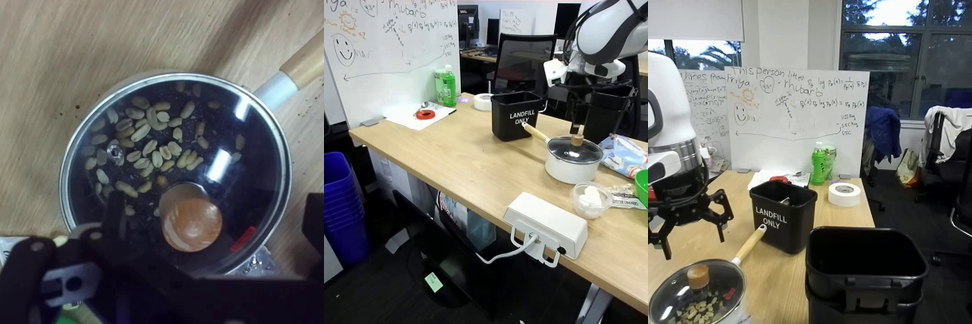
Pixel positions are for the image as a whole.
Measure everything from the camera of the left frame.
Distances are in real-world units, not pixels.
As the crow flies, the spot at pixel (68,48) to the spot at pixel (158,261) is 22.9 cm.
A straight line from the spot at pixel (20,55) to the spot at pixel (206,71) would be 15.7 cm long.
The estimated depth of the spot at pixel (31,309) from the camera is 8.1 cm.
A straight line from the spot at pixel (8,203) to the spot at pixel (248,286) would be 27.7 cm long.
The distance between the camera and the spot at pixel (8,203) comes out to 31.1 cm.
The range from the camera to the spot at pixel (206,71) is 29.3 cm.
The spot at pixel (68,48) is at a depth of 27.2 cm.
